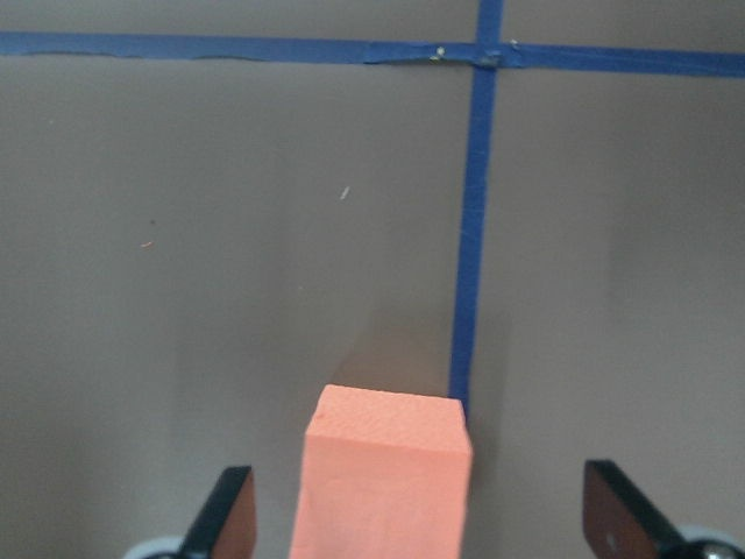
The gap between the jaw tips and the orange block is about 0.015m.
